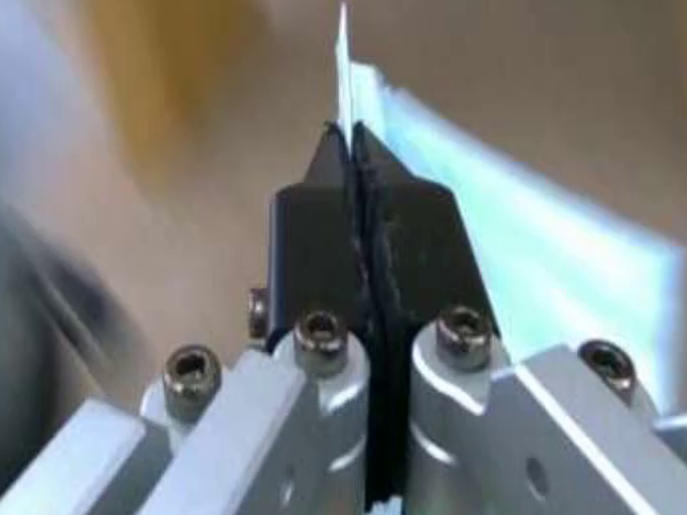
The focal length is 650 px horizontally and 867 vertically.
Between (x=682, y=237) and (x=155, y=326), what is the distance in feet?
1.51

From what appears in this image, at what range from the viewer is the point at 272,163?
72.5 cm

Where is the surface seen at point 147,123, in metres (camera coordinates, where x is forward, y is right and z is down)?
(0.815, -0.257, -0.131)

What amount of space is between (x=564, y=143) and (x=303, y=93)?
1.041 ft

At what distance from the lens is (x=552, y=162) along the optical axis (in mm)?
635

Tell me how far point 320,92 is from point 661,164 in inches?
15.05

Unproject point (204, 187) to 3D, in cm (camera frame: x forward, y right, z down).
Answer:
(72.0, -15.9, -6.1)

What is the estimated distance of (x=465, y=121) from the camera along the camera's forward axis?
70.2 cm

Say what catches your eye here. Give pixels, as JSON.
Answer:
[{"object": "thin pale-blue mask", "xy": [568, 265]}]

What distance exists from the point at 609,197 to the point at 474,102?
18.0 cm

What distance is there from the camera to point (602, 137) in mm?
642

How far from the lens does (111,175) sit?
2.535ft

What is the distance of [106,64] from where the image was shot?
0.73 metres

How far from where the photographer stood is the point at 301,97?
0.79m

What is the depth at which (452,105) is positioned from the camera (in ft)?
2.37
